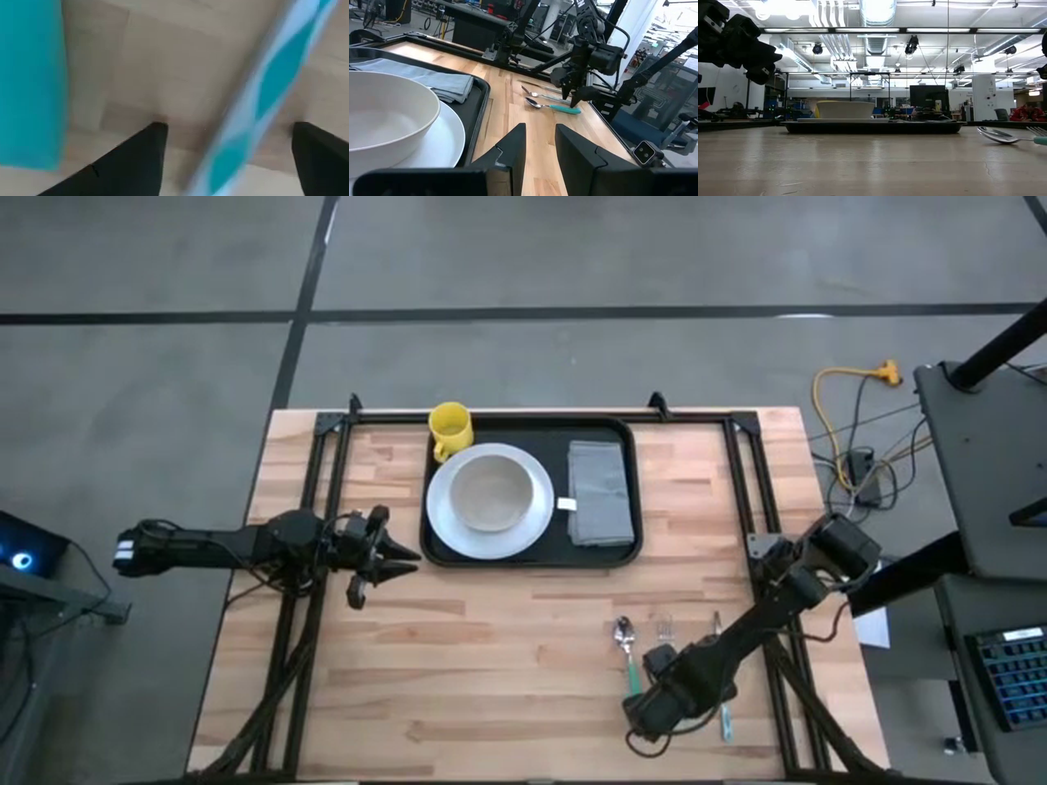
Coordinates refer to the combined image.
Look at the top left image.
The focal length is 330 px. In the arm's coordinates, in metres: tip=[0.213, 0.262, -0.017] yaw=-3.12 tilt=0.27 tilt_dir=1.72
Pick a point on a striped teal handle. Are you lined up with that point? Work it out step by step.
Striped teal handle: pixel (291, 67)
Where the gripper would land: (233, 134)
Gap right in the image ≈ 0.017 m
Gap up in the image ≈ 0.026 m
Image right, in the arm's axes = (cos(yaw), sin(yaw)) = (cos(-3.12), sin(-3.12)) = (-1.000, -0.022)
Image up, in the arm's axes = (-sin(yaw), cos(yaw)) = (0.022, -1.000)
Move = gap right * image right + gap up * image up = 0.017 * (-1.000, -0.022) + 0.026 * (0.022, -1.000) = (-0.016, -0.026) m
Goal = tip + move = (0.213, 0.262) + (-0.016, -0.026) = (0.197, 0.236) m
Distance to move = sqrt((-0.016)^2 + (-0.026)^2) = 0.031 m
Lined up (within 0.02 m)? 0.031 >= 0.02, so no
